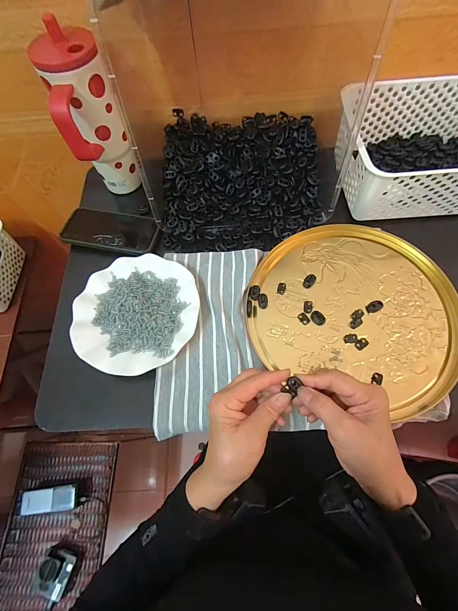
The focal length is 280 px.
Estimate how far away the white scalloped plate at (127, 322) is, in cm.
42.3
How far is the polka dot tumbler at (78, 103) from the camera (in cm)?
42.9
